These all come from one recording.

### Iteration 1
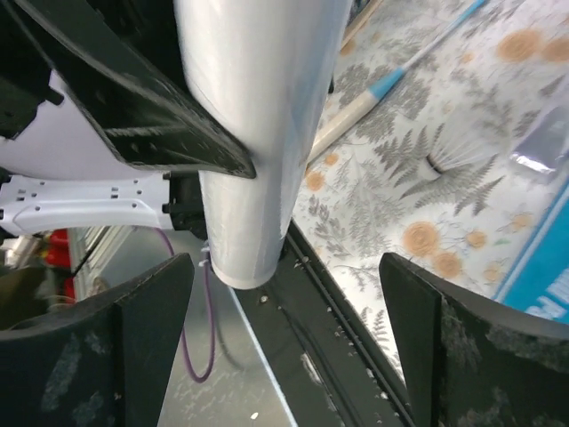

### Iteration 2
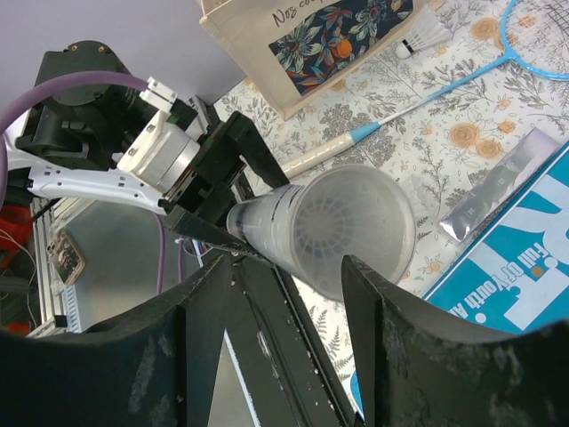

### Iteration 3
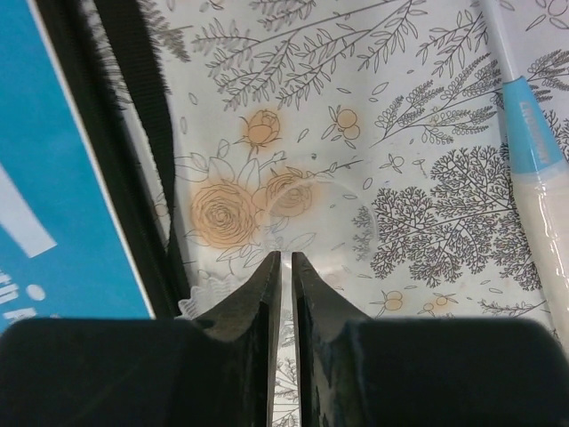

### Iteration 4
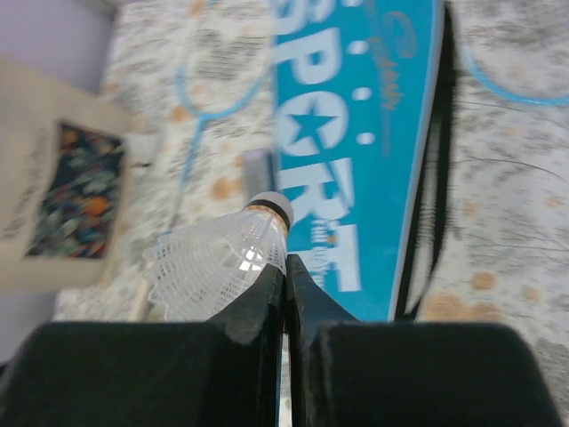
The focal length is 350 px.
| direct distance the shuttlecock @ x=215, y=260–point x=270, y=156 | 14.0 inches. |
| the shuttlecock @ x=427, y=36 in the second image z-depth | 21.3 inches. |
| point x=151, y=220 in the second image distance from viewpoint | 29.3 inches. |
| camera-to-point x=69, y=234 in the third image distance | 7.8 inches. |
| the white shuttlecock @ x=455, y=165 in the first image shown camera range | 14.8 inches. |
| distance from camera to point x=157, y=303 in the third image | 8.2 inches. |
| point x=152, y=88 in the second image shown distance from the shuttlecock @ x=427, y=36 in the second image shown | 19.2 inches. |
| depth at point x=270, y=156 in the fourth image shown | 19.6 inches. |
